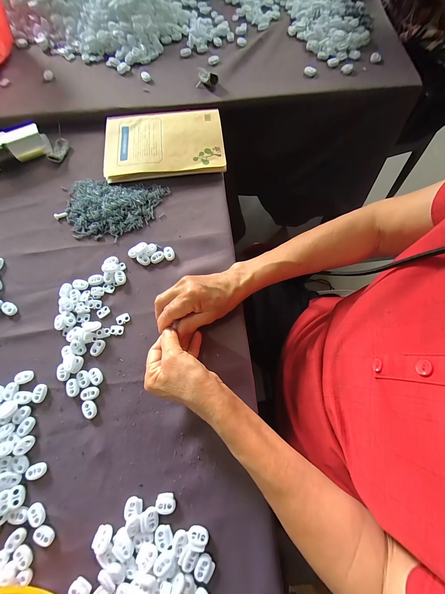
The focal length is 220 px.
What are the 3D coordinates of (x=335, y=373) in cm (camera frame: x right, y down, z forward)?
(13.4, 9.0, 26.4)

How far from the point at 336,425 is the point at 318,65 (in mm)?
648

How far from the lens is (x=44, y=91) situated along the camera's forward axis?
454 millimetres

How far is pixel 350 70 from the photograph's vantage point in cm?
44.3

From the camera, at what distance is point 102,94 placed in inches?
17.27

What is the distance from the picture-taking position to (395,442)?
185 millimetres

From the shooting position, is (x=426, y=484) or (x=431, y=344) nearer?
(x=426, y=484)

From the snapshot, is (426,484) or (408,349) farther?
(408,349)

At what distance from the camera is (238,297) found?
28.8 centimetres

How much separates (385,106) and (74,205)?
2.035 feet

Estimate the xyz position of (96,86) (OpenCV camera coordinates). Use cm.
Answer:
(-25.1, -42.1, 44.5)

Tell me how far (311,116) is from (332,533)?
636 millimetres

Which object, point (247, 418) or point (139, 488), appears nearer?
point (247, 418)

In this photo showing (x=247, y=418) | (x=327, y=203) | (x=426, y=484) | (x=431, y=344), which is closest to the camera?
(x=426, y=484)

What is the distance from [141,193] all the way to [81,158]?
6.05 inches

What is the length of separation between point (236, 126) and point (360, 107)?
0.26 metres

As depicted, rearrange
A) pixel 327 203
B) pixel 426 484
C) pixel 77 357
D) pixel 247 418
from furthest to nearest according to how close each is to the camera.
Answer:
pixel 327 203, pixel 77 357, pixel 247 418, pixel 426 484

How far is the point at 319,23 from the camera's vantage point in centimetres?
47.2

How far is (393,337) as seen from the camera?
216mm

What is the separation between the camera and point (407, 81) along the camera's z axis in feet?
1.41

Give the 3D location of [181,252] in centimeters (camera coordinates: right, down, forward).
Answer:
(-6.5, -7.1, 35.1)

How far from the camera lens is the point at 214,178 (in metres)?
0.39
